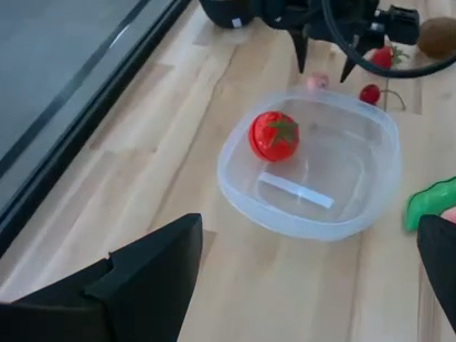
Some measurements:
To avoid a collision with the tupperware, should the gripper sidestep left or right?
Left

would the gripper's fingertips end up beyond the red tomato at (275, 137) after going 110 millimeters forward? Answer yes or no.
No

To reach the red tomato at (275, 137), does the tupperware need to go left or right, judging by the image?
Left

